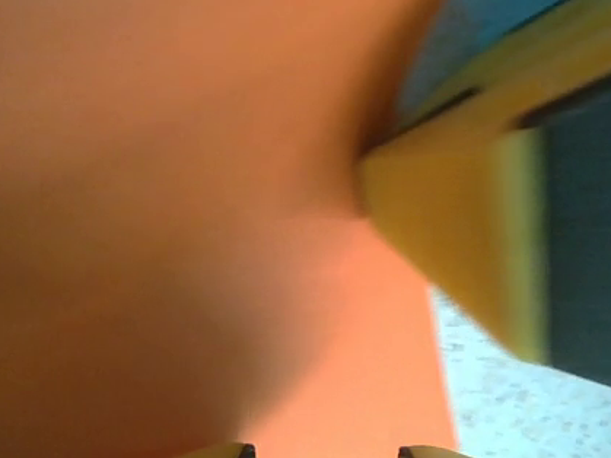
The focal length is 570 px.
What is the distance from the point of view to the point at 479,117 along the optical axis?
7.6 cm

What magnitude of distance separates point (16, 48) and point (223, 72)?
0.086ft

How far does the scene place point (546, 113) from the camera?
0.064 m

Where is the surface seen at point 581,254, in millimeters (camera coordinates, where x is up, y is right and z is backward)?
(-3, 33, -68)

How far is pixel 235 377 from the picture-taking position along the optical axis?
94 mm

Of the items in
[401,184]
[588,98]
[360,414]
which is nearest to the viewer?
[588,98]

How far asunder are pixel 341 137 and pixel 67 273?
0.048m

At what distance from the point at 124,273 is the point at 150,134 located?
0.74 inches

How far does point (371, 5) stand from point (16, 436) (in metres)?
0.082

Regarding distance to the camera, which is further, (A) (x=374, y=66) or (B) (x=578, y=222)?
(A) (x=374, y=66)

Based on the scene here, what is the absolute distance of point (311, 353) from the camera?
104 millimetres

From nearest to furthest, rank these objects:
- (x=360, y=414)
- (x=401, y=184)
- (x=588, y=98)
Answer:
(x=588, y=98), (x=401, y=184), (x=360, y=414)

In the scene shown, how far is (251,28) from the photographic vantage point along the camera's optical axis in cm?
8.1

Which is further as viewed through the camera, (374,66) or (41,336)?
(374,66)

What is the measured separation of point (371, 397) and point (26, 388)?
69 millimetres

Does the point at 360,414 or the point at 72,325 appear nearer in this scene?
the point at 72,325

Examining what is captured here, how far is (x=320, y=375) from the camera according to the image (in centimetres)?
10.7

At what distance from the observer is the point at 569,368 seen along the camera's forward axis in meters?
0.076

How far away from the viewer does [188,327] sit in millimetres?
86

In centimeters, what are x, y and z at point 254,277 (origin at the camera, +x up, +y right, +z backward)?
(-0.8, -0.8, -9.1)

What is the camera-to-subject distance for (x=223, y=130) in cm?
8.2

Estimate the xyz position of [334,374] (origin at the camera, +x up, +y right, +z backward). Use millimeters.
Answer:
(-28, 6, -109)

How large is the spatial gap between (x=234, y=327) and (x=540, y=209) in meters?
0.050
